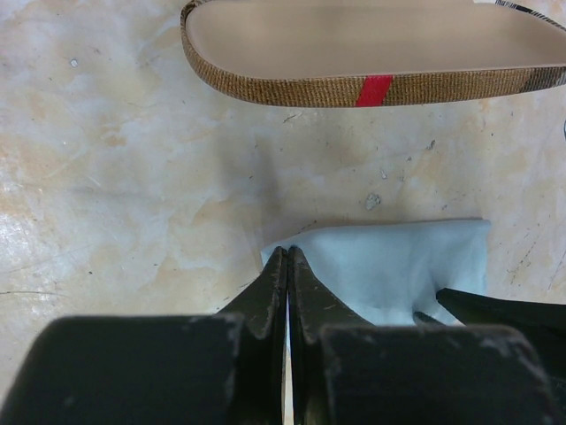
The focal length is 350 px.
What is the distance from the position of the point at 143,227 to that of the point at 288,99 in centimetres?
8.6

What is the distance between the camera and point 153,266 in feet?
0.50

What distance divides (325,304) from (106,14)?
12.4 cm

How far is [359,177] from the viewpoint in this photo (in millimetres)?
172

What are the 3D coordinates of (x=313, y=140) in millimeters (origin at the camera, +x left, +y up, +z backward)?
(-12, 34, -160)

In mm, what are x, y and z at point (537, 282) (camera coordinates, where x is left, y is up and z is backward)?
(-176, -49, -241)

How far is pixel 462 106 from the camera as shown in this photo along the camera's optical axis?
0.18m

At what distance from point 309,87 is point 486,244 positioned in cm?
17.5

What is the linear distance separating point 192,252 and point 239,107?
6.7 cm

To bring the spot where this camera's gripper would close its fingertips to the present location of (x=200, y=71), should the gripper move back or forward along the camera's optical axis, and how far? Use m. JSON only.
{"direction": "back", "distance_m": 0.051}

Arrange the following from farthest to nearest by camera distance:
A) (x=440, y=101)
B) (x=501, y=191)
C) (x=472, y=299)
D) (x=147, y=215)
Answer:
(x=501, y=191) > (x=472, y=299) > (x=147, y=215) > (x=440, y=101)

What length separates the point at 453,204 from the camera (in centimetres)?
19.7

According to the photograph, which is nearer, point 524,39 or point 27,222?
point 27,222

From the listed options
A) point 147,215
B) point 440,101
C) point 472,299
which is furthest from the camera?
point 472,299

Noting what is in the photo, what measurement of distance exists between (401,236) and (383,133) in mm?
58

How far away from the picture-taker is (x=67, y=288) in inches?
5.59

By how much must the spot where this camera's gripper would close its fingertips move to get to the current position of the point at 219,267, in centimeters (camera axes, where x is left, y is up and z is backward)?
(3.3, -0.6, -1.2)

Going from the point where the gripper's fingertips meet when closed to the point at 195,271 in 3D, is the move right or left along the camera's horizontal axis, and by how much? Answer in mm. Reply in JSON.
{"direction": "left", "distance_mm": 43}

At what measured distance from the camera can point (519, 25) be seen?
0.510 ft

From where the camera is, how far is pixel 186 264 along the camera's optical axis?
0.511 feet

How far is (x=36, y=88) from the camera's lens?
121 millimetres

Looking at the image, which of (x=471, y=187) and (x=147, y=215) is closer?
(x=147, y=215)

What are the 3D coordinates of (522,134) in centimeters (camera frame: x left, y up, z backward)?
(-13.7, 4.6, -19.9)

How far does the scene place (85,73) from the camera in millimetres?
124

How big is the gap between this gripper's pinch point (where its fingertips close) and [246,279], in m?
0.03

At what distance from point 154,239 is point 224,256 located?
0.03 m

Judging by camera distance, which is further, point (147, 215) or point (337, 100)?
point (147, 215)
